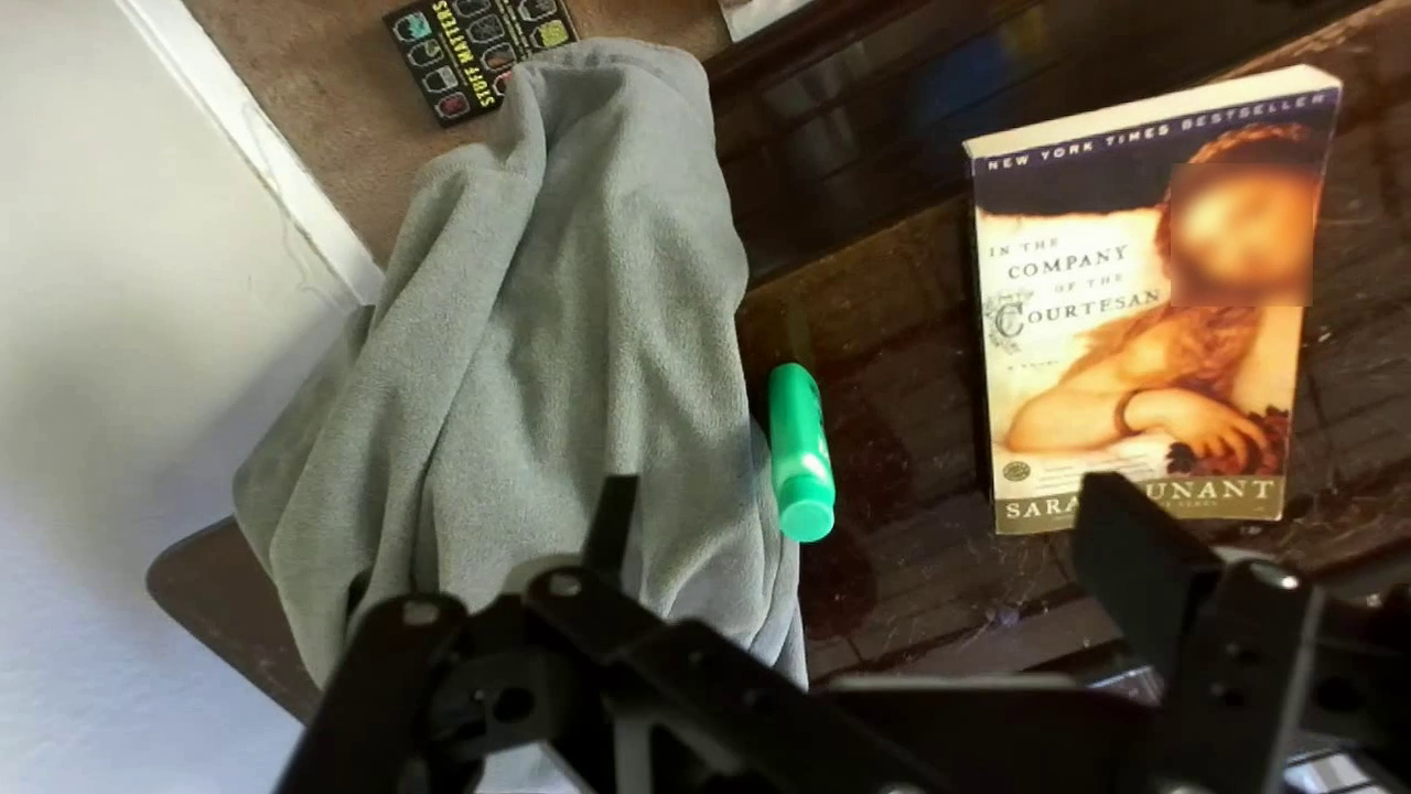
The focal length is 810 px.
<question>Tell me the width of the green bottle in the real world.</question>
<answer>Maybe 25mm.</answer>
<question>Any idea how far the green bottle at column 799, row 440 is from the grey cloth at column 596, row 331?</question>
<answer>About 109mm.</answer>
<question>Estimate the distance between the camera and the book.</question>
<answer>About 349mm.</answer>
